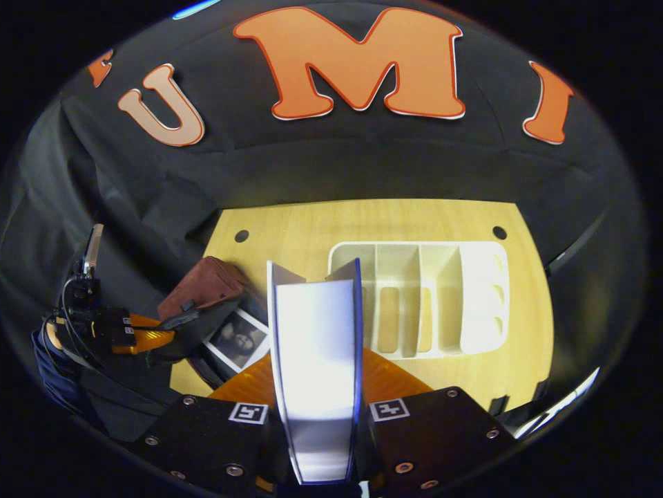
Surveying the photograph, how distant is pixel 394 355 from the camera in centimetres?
45.0

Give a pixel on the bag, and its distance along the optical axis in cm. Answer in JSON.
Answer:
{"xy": [238, 339], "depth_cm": 47.5}

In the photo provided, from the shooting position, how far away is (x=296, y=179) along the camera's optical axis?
58.7cm

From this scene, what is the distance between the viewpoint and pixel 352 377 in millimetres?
81

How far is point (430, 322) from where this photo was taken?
47.1cm

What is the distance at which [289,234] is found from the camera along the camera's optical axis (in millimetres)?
693

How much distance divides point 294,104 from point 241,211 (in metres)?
0.575

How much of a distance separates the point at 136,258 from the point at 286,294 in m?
0.932

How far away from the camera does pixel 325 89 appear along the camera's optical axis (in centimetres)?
28.9

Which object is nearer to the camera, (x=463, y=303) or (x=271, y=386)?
(x=271, y=386)

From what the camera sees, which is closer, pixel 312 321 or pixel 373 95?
pixel 312 321

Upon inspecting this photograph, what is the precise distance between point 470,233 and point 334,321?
2.103 feet

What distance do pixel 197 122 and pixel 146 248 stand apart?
2.102 feet

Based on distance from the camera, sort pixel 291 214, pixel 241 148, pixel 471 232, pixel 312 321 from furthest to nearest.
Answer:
pixel 291 214 → pixel 471 232 → pixel 241 148 → pixel 312 321

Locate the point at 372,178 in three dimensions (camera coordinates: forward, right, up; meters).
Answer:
(0.559, 0.112, 0.214)

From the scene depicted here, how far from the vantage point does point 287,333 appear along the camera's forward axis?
0.084m

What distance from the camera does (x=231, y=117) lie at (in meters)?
0.353

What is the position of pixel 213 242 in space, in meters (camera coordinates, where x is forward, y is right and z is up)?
(0.751, -0.444, 0.031)
